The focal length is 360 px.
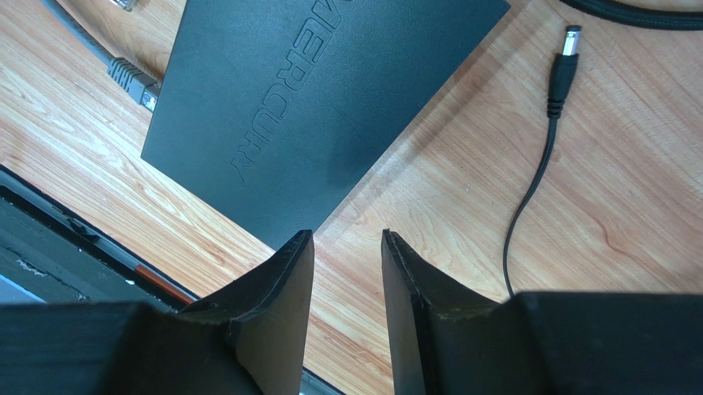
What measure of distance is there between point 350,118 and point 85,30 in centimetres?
15.3

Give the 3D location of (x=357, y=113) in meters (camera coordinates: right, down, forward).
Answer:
(0.004, -0.034, 0.145)

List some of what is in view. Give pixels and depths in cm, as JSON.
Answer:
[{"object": "black barrel plug", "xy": [565, 50], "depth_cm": 13.2}, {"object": "switch", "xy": [313, 99], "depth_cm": 14.6}, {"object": "grey plug", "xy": [134, 77], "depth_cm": 17.8}]

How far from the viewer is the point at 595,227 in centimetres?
17.1

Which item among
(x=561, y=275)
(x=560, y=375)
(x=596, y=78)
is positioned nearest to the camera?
(x=560, y=375)

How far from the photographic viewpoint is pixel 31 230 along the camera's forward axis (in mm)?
302

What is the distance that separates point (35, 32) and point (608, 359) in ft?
0.906

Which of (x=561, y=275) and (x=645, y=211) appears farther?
(x=561, y=275)

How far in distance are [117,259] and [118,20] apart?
0.202 metres

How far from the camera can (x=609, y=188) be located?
16.0cm

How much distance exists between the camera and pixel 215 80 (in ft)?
0.502

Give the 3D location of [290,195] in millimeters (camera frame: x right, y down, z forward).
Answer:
(-28, 0, 179)

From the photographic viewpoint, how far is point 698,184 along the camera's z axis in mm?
149

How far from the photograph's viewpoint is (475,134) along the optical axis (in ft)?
0.532

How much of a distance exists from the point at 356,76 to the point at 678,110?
0.126m

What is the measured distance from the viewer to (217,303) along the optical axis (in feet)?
0.242

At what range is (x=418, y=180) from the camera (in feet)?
0.599

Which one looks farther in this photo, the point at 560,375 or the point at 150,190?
the point at 150,190
